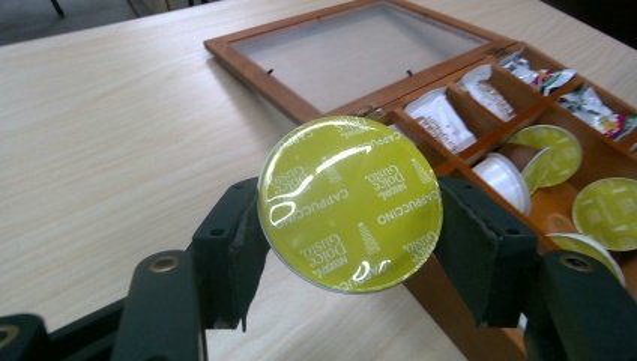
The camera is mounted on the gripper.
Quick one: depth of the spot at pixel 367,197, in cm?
9.1
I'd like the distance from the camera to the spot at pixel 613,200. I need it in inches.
9.4
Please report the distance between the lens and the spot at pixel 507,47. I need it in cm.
32.4
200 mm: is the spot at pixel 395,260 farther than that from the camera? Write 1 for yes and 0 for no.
0
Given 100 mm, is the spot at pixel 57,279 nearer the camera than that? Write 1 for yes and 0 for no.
0
